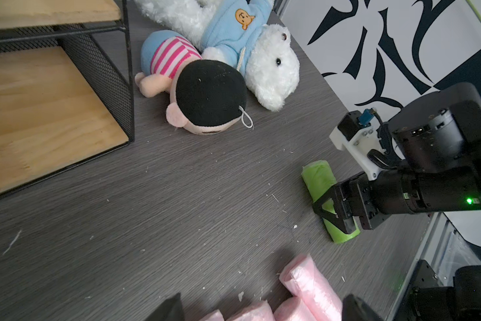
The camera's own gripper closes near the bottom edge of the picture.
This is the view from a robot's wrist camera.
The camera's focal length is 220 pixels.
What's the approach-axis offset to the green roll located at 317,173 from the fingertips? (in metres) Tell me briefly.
0.290m along the approach axis.
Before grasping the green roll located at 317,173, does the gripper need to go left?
No.
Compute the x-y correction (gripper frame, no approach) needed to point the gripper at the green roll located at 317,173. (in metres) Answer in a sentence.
Aligning the claw with the green roll located at 317,173 in the gripper's own frame takes 0.102m to the right and 0.065m down.
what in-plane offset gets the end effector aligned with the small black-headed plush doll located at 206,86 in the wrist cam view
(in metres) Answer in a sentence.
The offset is 0.068m to the left and 0.069m up.
